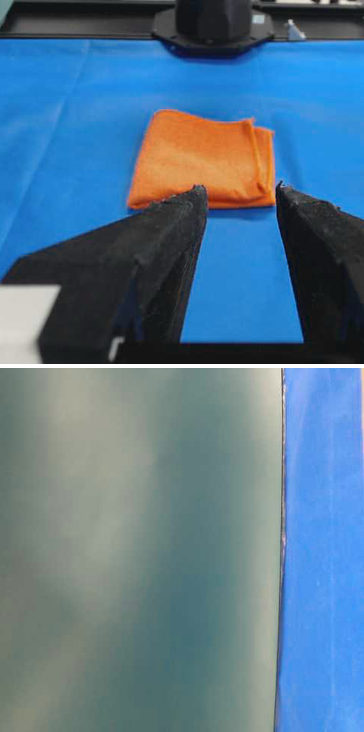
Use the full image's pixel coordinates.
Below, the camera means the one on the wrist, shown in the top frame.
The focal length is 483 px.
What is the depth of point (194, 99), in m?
0.675
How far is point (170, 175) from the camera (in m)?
0.502
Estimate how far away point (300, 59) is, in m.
0.776
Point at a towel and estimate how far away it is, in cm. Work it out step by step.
Position in the image: (202, 158)
Edge pixels: (137, 159), (274, 159)
Span in pixels = 274 - 137 = 137 px
Actual span ~ 15.4 cm
Distance = focal length * actual span / span in pixels = 483 * 15.4 / 137 = 54.3 cm
